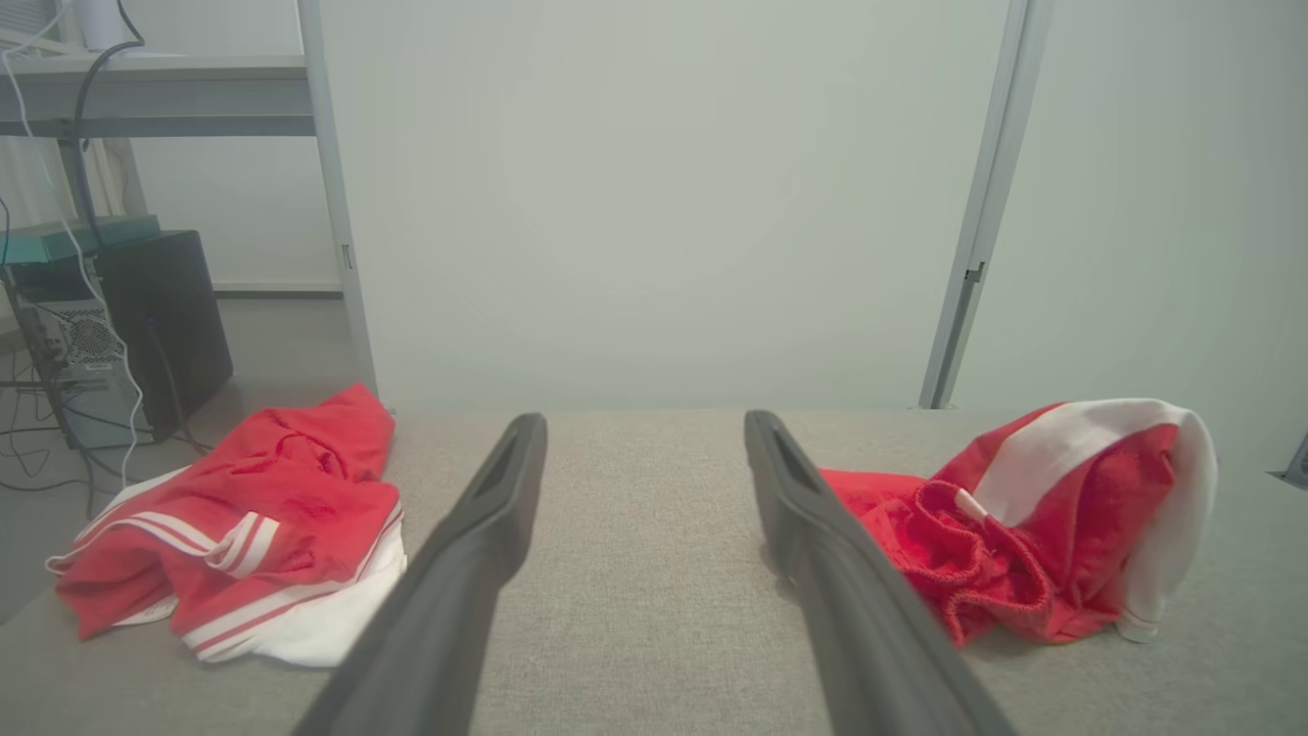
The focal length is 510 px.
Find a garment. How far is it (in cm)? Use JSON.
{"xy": [1042, 538], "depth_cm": 27.5}
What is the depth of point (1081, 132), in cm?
75.6
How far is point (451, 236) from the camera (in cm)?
75.4
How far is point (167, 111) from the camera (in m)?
0.73
